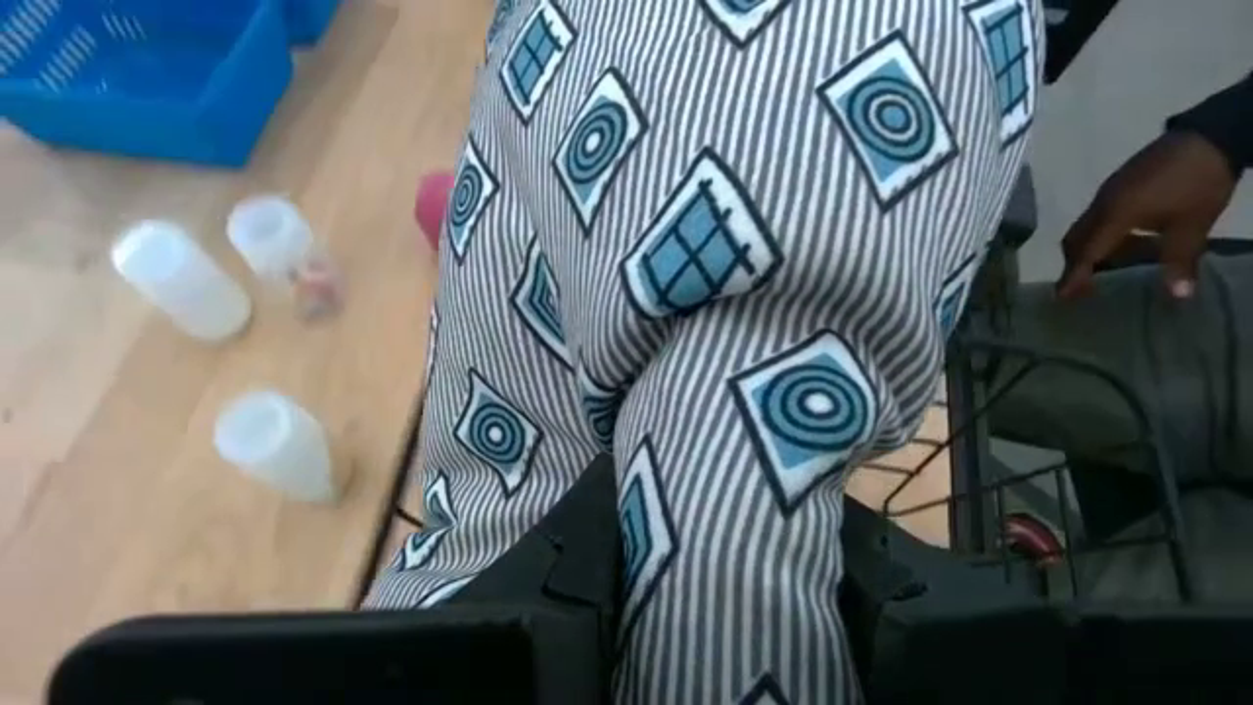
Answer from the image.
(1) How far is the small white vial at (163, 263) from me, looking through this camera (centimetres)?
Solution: Relative to the camera, the small white vial at (163, 263) sits at a depth of 29.4 centimetres.
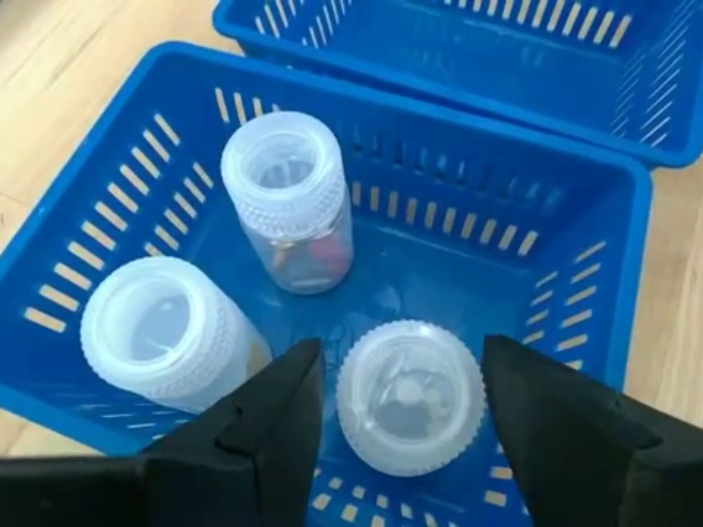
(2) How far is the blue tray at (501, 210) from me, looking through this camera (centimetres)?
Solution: Relative to the camera, the blue tray at (501, 210) sits at a depth of 15.6 centimetres.
